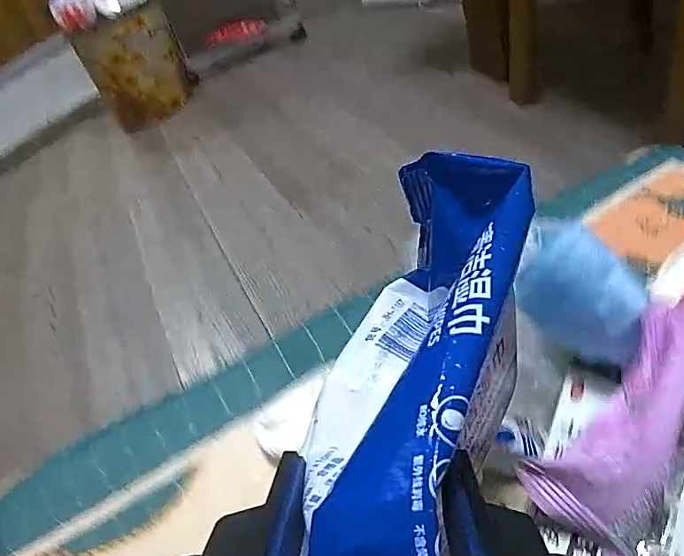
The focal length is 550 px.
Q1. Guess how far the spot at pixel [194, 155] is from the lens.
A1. 1013 millimetres

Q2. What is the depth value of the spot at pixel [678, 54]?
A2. 532 millimetres

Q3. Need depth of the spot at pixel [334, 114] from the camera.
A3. 976 millimetres

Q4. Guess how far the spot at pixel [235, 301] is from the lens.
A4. 683 millimetres

